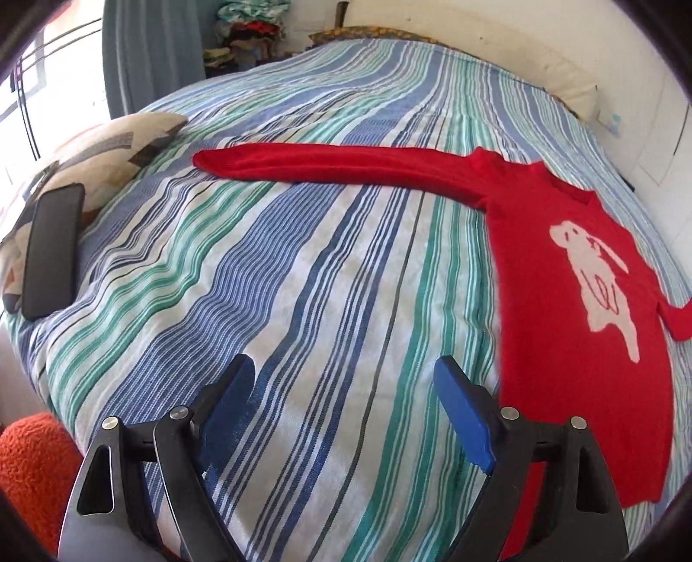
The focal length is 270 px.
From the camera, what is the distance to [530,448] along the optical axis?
51mm

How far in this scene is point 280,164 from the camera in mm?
250

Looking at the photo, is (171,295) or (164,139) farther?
(164,139)

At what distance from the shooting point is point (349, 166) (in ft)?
0.805

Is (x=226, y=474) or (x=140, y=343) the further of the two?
(x=140, y=343)

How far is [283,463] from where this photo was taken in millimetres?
99

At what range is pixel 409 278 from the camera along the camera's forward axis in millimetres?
177

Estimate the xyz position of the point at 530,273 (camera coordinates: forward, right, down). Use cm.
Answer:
(19.4, 16.6, -1.2)

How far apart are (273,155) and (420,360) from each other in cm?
25.0

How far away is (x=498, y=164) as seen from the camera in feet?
0.954

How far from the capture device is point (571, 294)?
18.6cm

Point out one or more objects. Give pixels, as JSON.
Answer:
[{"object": "orange cushion", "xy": [35, 467]}, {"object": "patterned pillow", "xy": [108, 147]}, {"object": "small red sweater", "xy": [575, 277]}, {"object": "black phone", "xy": [52, 251]}]

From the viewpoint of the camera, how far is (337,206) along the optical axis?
0.217 metres

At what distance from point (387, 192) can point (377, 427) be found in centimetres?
19.8

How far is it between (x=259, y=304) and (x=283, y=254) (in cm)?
4.3

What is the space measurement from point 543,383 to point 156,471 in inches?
9.12

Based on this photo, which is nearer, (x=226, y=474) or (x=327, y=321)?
(x=226, y=474)

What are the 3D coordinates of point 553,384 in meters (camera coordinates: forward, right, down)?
(0.136, 0.149, 0.070)
